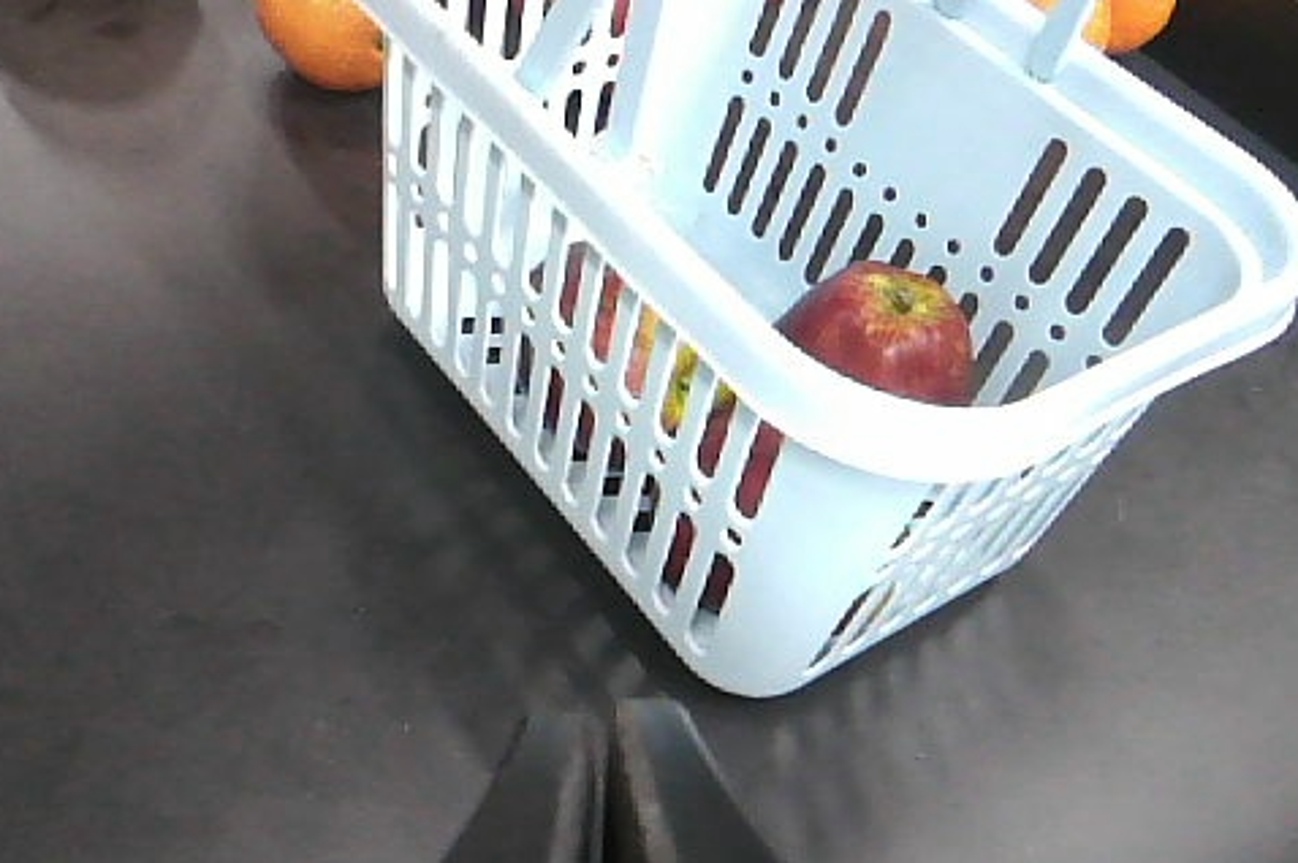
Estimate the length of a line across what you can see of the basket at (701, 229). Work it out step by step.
Actual size ≈ 24.7 cm
Edge pixels: (430, 353), (1093, 52)
Size in pixels = sqrt((1093 - 430)^2 + (353 - 52)^2) = 728 px
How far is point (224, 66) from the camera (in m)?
0.635
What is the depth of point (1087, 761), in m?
0.451
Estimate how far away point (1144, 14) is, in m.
0.763
